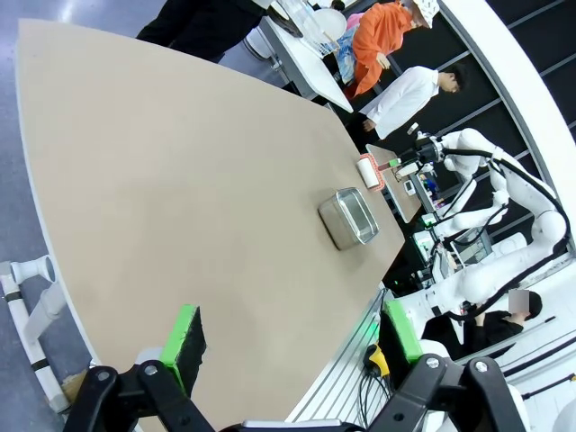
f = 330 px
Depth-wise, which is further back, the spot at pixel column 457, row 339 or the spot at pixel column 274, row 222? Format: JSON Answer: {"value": "spot at pixel column 457, row 339"}
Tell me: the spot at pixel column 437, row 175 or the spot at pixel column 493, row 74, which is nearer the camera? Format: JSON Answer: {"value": "spot at pixel column 493, row 74"}
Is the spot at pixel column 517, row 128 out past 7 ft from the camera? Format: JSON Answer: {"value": true}
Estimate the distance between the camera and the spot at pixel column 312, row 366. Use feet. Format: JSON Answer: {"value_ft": 1.4}
